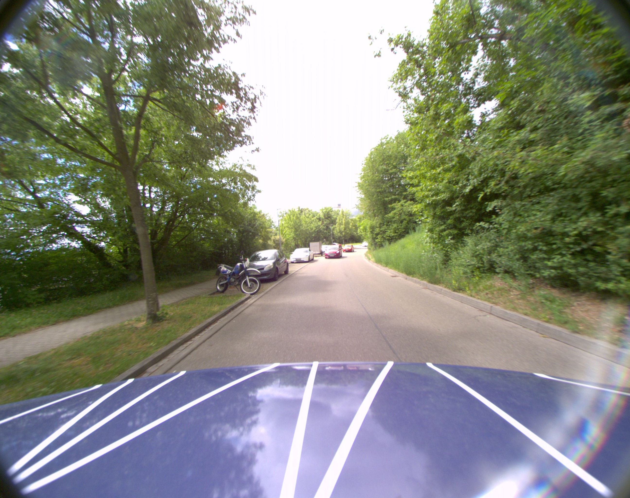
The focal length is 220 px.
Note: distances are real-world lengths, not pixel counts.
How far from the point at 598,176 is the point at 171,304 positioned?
9.84 meters

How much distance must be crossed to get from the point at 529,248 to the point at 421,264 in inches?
158

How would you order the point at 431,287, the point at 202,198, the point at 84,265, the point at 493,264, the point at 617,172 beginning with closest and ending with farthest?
the point at 617,172 → the point at 493,264 → the point at 431,287 → the point at 202,198 → the point at 84,265

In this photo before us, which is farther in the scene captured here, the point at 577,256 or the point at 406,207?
the point at 406,207

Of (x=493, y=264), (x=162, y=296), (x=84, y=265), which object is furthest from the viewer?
(x=84, y=265)

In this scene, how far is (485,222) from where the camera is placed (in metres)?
6.61

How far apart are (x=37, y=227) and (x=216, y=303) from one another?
19.0ft

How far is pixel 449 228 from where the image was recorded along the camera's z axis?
7.57 metres

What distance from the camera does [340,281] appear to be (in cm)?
1076

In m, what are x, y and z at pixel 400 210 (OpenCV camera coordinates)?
(8.20, -3.97, 21.54)

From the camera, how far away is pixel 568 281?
3.77 meters

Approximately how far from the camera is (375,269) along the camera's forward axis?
15.6 meters

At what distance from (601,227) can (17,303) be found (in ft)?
52.0

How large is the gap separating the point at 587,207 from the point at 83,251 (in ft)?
51.0

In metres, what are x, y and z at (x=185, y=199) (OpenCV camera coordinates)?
(-5.07, -2.00, 8.54)

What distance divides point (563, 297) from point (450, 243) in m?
4.09

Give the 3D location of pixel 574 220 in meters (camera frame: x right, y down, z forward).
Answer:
(4.01, -0.48, 3.43)

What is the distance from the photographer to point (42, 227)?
7.01 meters

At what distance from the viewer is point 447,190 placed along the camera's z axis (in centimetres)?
671

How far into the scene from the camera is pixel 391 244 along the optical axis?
71.7 ft

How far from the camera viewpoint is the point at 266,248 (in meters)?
23.1

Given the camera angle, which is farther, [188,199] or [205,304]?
[188,199]

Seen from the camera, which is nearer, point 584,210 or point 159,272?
point 584,210
